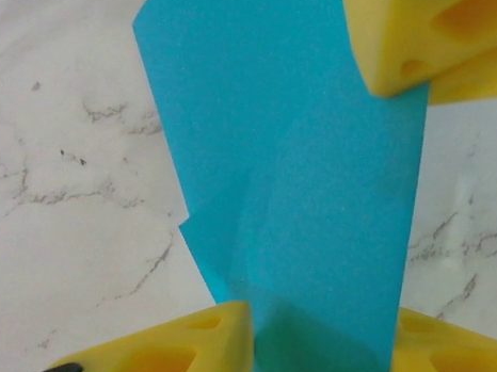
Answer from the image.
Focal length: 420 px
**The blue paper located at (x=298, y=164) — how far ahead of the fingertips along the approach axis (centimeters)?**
2.5

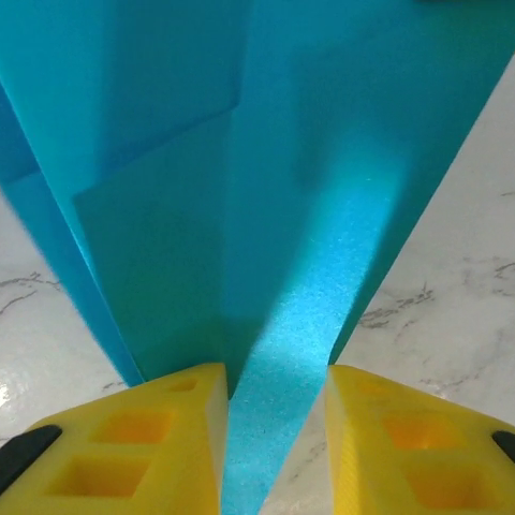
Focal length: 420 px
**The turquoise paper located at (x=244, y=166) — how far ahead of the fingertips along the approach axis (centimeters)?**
2.6

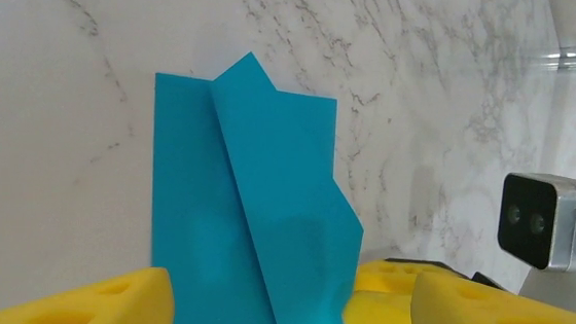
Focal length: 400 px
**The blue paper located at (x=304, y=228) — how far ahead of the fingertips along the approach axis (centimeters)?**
6.8

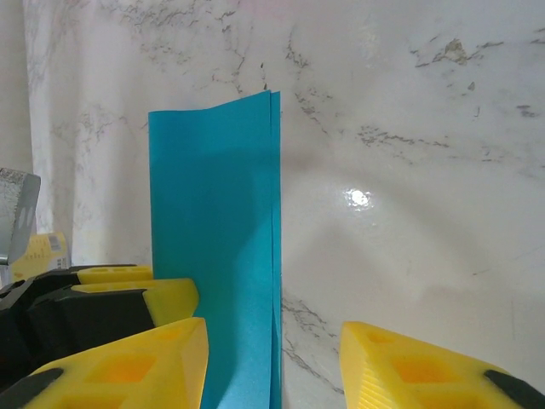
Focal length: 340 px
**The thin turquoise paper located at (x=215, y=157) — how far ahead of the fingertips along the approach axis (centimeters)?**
10.5

